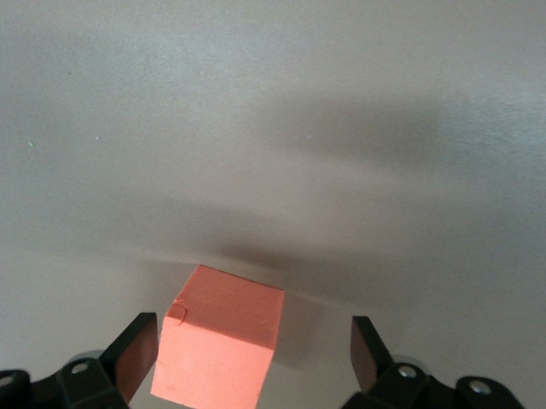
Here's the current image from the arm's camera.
I want to know the distance between the gripper fingertips and the orange block.
28 mm, roughly.
